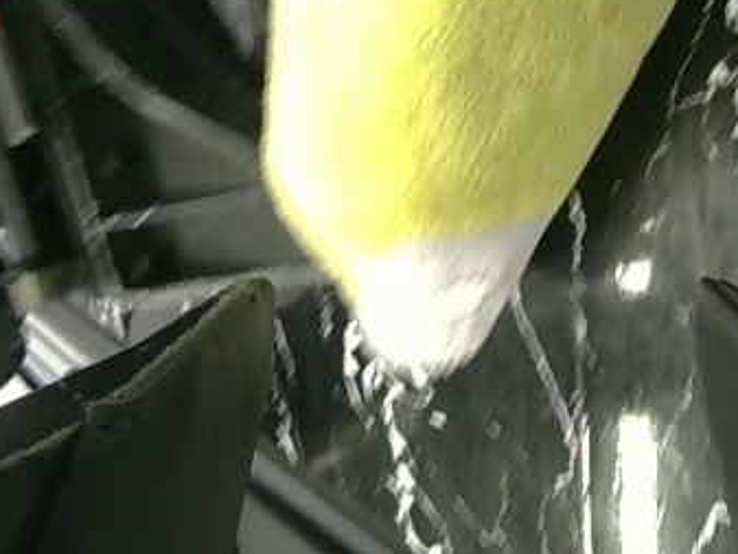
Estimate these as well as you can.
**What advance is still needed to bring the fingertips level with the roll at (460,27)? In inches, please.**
0.9 inches along the approach axis.

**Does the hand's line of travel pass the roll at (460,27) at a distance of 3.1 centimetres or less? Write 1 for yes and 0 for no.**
0

